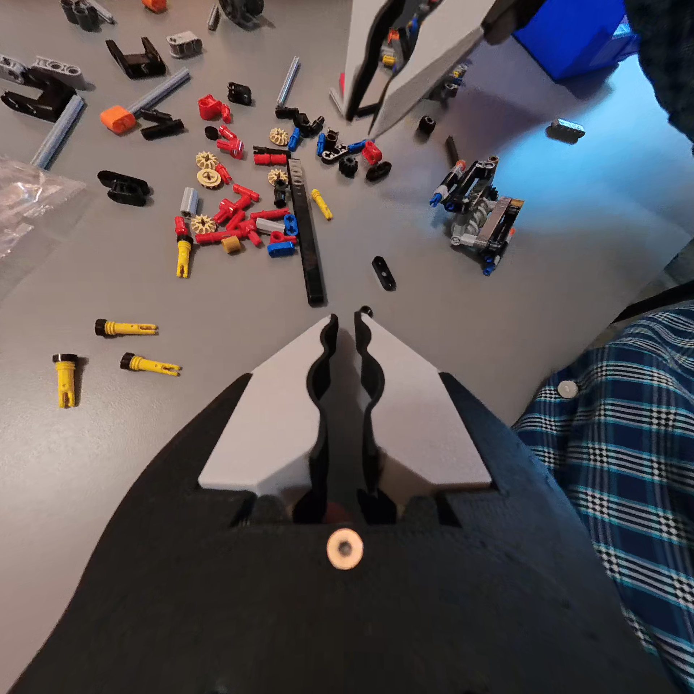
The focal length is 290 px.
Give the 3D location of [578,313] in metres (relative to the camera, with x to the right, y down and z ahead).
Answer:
(0.179, -0.026, 0.225)

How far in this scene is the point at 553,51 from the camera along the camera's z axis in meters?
0.319

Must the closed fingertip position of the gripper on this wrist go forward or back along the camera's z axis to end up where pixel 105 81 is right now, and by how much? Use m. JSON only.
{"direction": "forward", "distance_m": 0.024}

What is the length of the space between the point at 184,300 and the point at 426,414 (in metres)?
0.133

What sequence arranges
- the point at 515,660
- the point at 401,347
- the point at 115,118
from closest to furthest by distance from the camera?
the point at 515,660 < the point at 401,347 < the point at 115,118

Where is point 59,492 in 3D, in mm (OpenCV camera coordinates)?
(-112, 57, 114)

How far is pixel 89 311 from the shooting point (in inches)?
5.35

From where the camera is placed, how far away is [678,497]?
0.339 feet

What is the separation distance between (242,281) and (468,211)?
0.474 feet

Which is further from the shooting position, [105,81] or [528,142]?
[528,142]

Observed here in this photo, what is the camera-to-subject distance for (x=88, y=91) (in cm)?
17.1

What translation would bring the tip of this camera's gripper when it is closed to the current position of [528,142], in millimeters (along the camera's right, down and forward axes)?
(175, -182, 129)

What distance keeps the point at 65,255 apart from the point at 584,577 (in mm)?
215

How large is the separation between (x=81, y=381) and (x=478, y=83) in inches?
15.93

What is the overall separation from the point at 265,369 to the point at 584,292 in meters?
0.263

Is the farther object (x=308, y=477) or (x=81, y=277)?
(x=81, y=277)

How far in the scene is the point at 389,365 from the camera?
9.8 cm

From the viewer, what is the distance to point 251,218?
17.1cm

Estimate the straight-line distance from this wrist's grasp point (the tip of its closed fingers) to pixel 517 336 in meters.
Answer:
0.128

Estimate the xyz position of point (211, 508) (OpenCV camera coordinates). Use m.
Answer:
(-0.027, 0.032, 0.059)

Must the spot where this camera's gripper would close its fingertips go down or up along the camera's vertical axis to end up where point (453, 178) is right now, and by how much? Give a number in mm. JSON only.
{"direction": "up", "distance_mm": 98}

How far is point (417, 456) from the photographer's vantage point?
0.225 ft

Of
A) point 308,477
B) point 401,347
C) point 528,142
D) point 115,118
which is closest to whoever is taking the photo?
point 308,477

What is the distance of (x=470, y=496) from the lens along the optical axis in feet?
0.200

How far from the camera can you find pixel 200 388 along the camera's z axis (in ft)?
0.455

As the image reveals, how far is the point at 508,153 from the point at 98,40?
31.6 cm

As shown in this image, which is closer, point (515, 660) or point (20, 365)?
point (515, 660)
